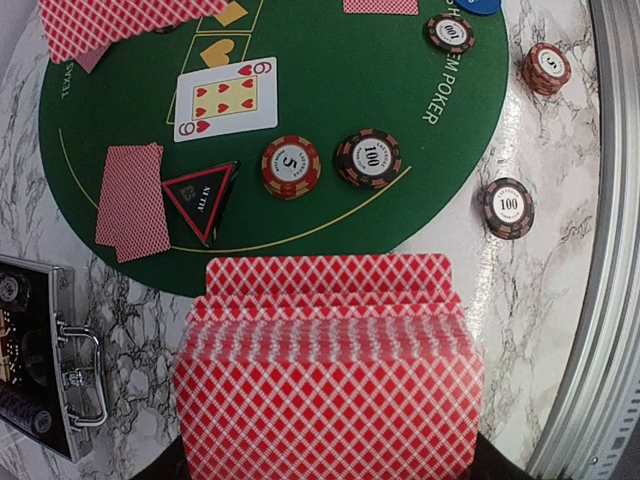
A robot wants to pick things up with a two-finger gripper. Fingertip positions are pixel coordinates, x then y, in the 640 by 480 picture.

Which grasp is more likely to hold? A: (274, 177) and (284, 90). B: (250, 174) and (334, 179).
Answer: B

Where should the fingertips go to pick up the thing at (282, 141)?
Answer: [[291, 132], [296, 208]]

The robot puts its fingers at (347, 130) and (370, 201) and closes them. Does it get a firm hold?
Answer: Yes

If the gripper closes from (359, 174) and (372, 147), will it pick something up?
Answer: No

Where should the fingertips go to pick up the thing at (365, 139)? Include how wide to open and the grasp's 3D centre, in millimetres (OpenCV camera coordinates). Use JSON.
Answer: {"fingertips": [[356, 125], [376, 200]], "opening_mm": 57, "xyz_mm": [29, -60, 233]}

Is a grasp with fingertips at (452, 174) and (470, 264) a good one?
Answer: No

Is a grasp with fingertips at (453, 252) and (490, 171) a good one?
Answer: No

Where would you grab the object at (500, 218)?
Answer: [[495, 167], [512, 254]]

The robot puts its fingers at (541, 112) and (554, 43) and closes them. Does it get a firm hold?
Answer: Yes

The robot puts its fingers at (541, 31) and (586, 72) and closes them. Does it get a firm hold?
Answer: No

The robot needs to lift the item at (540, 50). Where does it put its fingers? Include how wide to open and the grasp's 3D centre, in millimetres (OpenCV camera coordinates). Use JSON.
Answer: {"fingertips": [[516, 44], [566, 100]], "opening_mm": 63, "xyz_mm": [182, -147, 217]}

